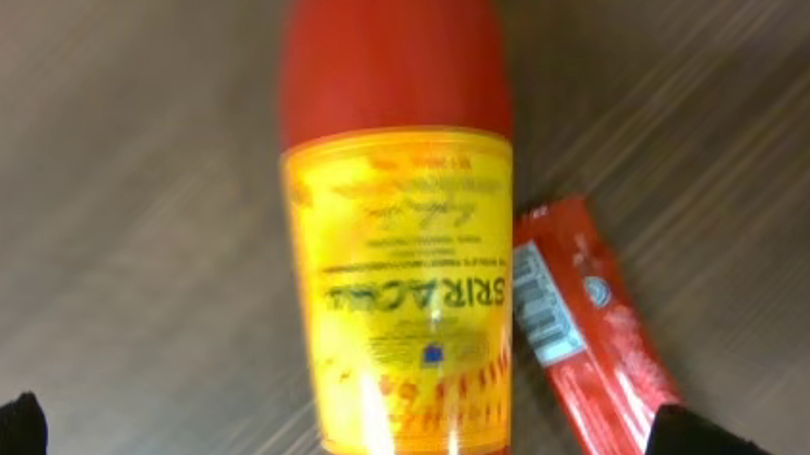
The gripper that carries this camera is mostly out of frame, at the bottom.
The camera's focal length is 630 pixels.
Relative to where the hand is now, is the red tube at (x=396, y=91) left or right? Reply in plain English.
In this image, the red tube at (x=396, y=91) sits on the gripper's right.
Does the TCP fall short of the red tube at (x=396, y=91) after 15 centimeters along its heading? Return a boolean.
false
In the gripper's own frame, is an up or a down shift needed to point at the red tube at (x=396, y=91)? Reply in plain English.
For pointing at the red tube at (x=396, y=91), the required vertical shift in the end effector's frame is up.
